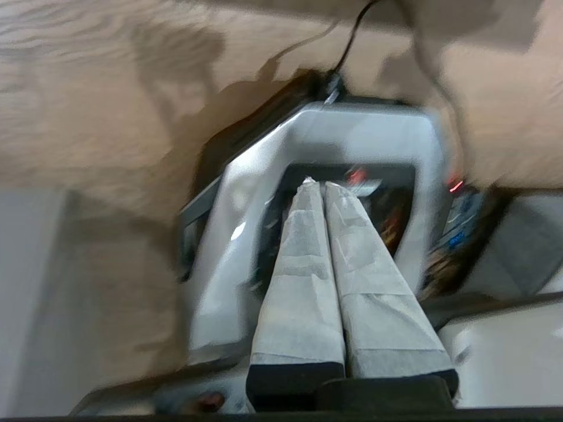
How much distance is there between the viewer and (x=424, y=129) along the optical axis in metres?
0.662

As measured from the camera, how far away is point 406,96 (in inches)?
35.56

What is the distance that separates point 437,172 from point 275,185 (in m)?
0.336

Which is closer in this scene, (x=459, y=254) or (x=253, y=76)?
(x=253, y=76)

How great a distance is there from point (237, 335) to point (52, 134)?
1.794 ft

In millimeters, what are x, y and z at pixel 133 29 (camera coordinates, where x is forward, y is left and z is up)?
(667, 258, 317)

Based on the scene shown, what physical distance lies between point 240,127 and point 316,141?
0.640 ft

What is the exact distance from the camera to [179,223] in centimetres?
65.4

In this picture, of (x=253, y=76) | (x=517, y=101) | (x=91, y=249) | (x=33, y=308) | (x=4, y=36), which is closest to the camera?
(x=33, y=308)

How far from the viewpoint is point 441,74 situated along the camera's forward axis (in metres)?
0.900

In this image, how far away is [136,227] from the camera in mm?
888

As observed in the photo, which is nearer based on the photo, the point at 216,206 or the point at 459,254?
the point at 216,206

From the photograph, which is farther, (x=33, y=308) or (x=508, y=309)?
(x=33, y=308)

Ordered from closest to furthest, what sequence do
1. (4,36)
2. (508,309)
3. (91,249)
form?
(508,309), (4,36), (91,249)

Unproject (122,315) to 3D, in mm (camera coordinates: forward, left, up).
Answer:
(1023, 428, -281)

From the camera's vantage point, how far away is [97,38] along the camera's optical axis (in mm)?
659

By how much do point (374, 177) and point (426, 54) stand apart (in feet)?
1.229

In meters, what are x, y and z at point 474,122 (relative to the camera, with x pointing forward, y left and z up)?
(1.017, -0.522, 0.238)

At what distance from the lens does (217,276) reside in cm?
71.0

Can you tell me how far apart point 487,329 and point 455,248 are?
3.258ft

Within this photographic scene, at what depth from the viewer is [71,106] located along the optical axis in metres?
0.706

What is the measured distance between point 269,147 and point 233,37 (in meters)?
0.271

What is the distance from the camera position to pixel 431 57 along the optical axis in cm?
86.8
